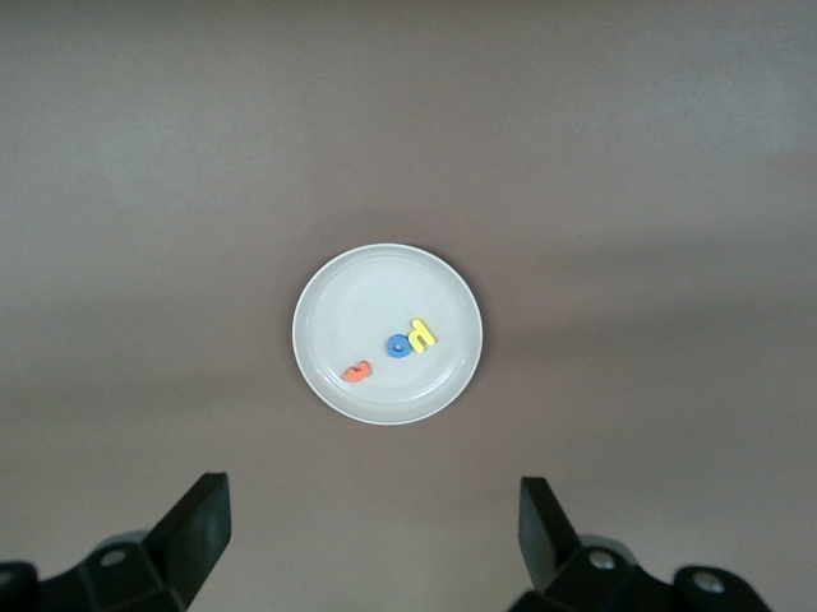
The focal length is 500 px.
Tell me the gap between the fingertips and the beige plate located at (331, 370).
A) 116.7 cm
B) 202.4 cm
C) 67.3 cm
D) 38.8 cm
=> D)
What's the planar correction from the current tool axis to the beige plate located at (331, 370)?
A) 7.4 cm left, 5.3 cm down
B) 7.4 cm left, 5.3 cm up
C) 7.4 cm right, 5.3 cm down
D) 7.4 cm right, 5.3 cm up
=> A)
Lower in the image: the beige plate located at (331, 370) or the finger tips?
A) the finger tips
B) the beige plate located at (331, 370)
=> A)
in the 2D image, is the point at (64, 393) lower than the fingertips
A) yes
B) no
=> B)
